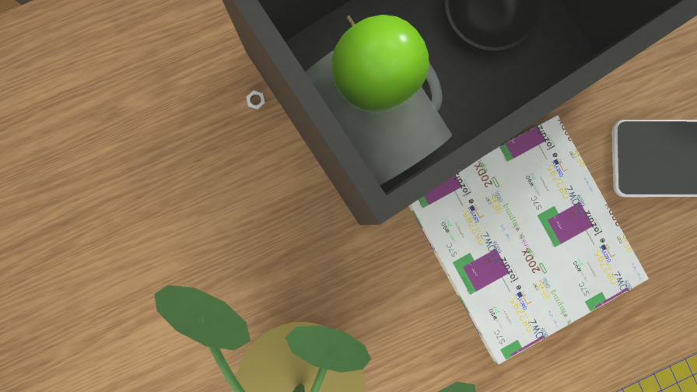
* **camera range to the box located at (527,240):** 558 millimeters
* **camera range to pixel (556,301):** 557 millimeters
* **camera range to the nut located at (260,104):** 567 millimeters
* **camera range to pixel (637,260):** 561 millimeters
